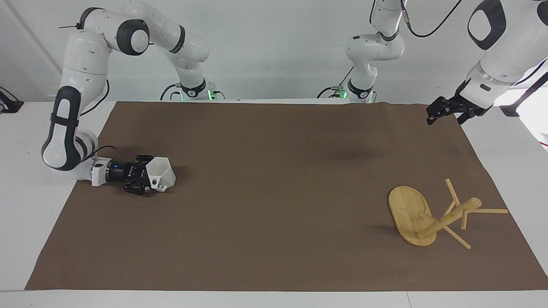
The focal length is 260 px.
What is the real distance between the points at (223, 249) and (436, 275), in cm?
67.2
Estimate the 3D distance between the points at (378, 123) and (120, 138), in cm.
111.2
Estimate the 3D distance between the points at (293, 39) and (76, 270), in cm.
155.0
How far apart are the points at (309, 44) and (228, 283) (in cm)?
146.4
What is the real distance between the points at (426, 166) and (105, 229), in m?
1.198
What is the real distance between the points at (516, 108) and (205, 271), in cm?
153.2
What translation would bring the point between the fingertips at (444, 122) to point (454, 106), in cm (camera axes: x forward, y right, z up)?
-8.7, -2.9, 3.0
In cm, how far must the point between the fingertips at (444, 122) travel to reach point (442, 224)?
29.7
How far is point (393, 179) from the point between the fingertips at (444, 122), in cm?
31.2
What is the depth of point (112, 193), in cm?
95.5
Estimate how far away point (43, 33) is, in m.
1.550
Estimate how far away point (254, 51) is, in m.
1.712
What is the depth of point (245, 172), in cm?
102.1
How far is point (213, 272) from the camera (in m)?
0.809
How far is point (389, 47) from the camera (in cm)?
109.7
